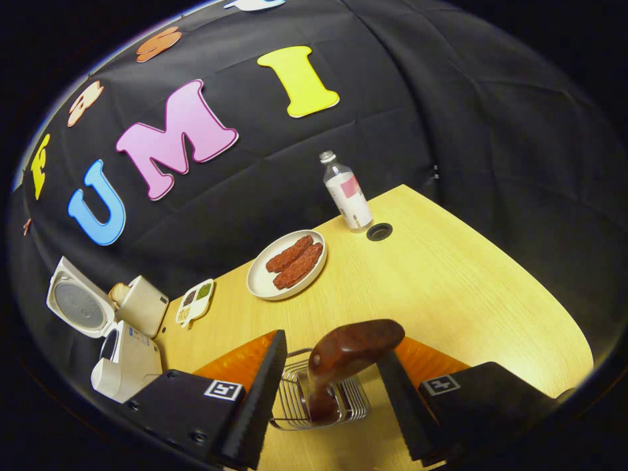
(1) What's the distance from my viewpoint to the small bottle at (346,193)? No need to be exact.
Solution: 0.42m
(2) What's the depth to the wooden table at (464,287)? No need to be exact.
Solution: 0.23m
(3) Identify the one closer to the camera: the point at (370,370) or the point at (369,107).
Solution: the point at (370,370)
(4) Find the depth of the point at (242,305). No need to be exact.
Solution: 0.44m
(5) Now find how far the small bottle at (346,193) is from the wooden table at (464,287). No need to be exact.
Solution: 0.29m
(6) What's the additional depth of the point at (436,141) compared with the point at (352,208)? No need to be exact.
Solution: 0.20m
